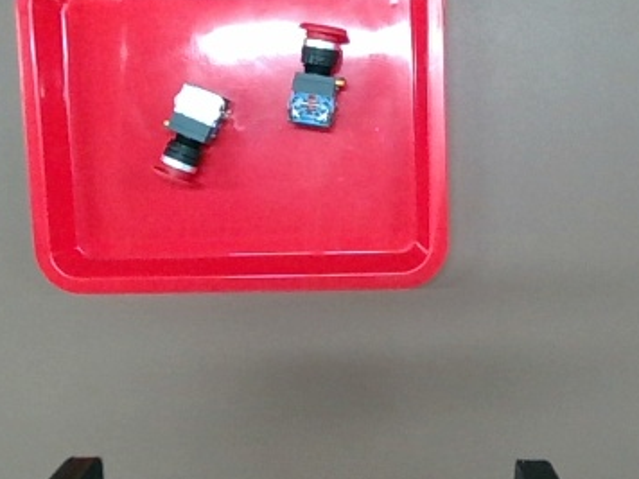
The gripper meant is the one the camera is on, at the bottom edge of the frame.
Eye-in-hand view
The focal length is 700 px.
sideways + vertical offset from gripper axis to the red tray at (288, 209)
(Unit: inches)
1.8 left, then 1.1 up

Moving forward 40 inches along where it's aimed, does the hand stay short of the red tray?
no

